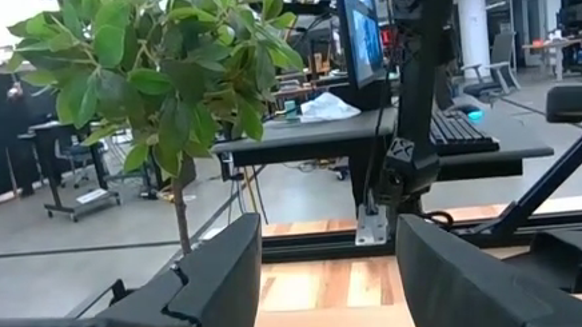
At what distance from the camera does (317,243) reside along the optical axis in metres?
0.74

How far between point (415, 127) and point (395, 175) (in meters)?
0.08

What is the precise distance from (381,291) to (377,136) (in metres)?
0.42

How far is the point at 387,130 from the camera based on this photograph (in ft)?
3.16

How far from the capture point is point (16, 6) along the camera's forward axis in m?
3.88

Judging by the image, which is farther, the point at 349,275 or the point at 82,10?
the point at 349,275

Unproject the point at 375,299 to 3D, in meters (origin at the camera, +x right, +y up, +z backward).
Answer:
(0.112, -0.179, -0.572)

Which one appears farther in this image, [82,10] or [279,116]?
[279,116]

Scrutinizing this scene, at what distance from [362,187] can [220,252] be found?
3.095ft

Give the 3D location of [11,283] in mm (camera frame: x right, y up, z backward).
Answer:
(-1810, -777, -2787)

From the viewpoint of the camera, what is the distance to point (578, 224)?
2.123ft

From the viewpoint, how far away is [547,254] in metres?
0.54

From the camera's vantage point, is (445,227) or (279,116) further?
(279,116)

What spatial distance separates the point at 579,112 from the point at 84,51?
0.43 metres

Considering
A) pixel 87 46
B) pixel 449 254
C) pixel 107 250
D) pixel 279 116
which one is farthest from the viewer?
pixel 107 250

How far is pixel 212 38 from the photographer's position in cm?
34.3

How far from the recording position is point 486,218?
74.8 cm

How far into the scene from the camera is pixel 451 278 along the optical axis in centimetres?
7.8

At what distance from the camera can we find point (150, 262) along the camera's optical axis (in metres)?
2.80

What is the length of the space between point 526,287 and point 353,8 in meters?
0.95

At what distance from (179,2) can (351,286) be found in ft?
1.47

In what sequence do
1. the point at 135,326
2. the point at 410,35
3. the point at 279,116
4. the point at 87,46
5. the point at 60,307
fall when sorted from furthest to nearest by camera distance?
1. the point at 60,307
2. the point at 279,116
3. the point at 410,35
4. the point at 87,46
5. the point at 135,326

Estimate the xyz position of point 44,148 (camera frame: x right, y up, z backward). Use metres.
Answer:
(-2.422, 0.146, -4.229)
